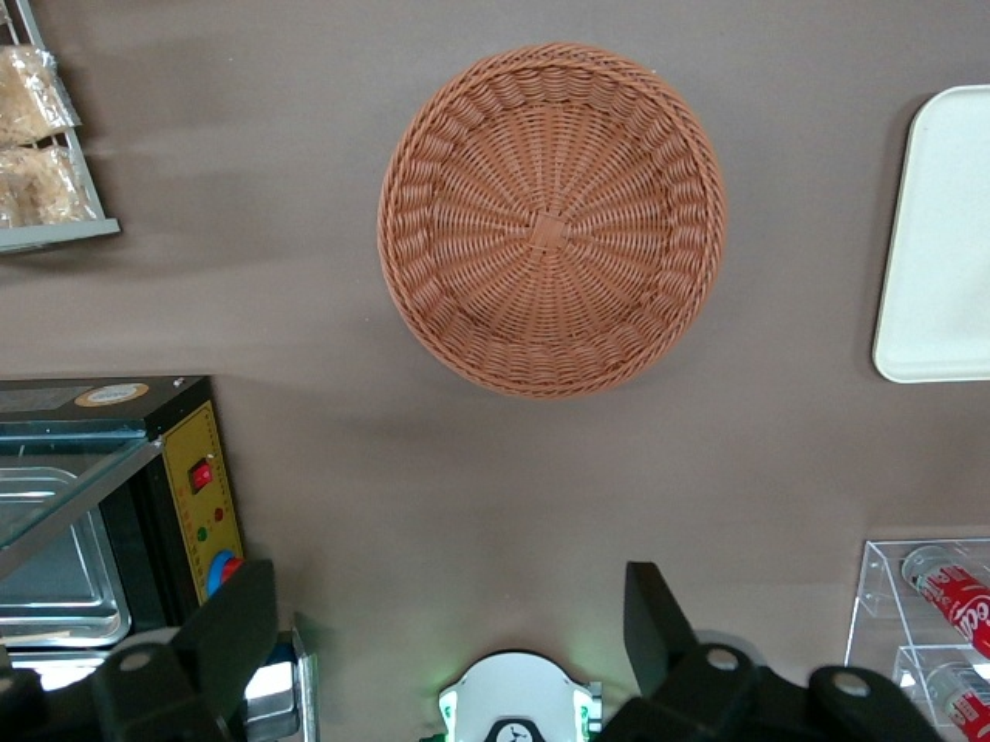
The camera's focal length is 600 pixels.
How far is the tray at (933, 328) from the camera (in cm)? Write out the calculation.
Real size ≈ 26.2 cm
Edges: (931, 99), (931, 381)
Size in pixels = 381 - 99 = 282 px
Distance = focal length * real size / size in pixels = 600 * 26.2 / 282 = 55.7 cm
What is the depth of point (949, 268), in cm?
56.1
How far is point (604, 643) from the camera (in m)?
0.721
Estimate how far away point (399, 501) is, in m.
0.664
